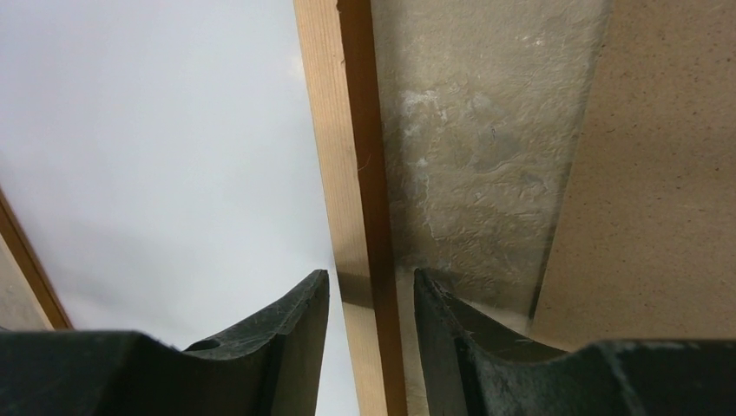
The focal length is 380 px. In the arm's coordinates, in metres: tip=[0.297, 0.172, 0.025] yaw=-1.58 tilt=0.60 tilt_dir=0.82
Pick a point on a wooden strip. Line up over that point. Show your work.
Wooden strip: at (336, 26)
Going straight down, the gripper lands at: (370, 279)
Gap right in the image: about -0.009 m
Gap up in the image: about 0.090 m
Image right, in the arm's axes = (cos(yaw), sin(yaw)) = (cos(-1.58), sin(-1.58)) = (-0.009, -1.000)
Image up, in the arm's axes = (-sin(yaw), cos(yaw)) = (1.000, -0.009)
Move = gap right * image right + gap up * image up = -0.009 * (-0.009, -1.000) + 0.090 * (1.000, -0.009) = (0.090, 0.008) m
Target = tip + move = (0.297, 0.172) + (0.090, 0.008) = (0.387, 0.180) m
Length of the move = sqrt(0.090^2 + 0.008^2) = 0.090 m
Already lined up (within 0.02 m)? 0.090 >= 0.02, so no
